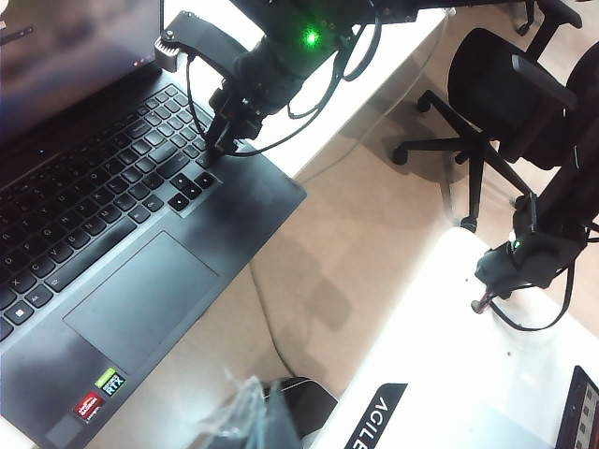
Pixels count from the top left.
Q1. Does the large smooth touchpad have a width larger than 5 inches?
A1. no

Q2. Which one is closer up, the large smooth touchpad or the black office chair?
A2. the large smooth touchpad

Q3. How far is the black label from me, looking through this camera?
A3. 17.5 inches

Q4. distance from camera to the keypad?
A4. 19.1 inches

